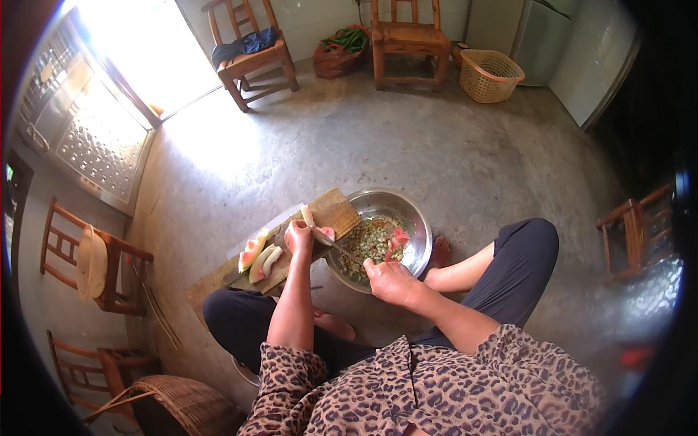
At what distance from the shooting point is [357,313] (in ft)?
2.387

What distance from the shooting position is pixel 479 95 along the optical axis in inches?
38.40

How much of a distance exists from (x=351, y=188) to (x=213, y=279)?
1.996ft

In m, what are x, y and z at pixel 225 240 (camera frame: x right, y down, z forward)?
(-0.529, 0.157, 0.863)

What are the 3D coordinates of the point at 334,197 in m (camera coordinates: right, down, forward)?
(-0.036, -0.022, 0.645)

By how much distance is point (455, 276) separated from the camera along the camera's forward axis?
0.516m

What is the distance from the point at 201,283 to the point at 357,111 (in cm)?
100.3

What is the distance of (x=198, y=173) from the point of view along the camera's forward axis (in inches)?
40.52

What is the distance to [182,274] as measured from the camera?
809 mm

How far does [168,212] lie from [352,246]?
40.51 inches

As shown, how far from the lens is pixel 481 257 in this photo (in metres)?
0.447

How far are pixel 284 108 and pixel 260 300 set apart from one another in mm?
1051

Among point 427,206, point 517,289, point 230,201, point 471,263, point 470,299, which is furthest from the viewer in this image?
point 230,201

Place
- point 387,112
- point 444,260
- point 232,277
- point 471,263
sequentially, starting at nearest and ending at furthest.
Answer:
point 471,263 → point 232,277 → point 444,260 → point 387,112

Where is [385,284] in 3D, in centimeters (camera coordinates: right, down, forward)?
(6.9, 14.4, 38.2)

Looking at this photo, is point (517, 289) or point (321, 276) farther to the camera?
point (321, 276)

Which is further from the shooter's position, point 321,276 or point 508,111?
point 508,111

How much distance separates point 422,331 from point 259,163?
3.237 feet

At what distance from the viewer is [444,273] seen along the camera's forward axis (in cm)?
56.8

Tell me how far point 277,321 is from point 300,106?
1.082m

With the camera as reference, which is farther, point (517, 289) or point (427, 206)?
point (427, 206)

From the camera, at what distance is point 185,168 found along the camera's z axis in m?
1.069

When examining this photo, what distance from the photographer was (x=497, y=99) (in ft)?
3.191
